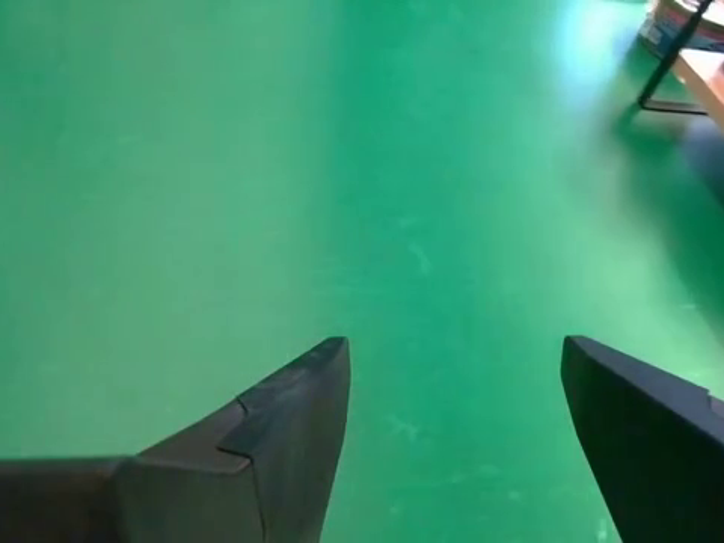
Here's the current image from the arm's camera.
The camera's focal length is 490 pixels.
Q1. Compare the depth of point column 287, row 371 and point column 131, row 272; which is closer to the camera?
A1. point column 287, row 371

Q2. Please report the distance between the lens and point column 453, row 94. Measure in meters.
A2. about 0.321 m

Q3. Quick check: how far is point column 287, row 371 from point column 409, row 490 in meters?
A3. about 0.104 m

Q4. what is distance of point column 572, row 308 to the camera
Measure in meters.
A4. about 0.228 m

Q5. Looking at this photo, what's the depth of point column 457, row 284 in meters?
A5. about 0.226 m

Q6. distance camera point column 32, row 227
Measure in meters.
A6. about 0.212 m

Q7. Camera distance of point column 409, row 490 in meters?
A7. about 0.169 m

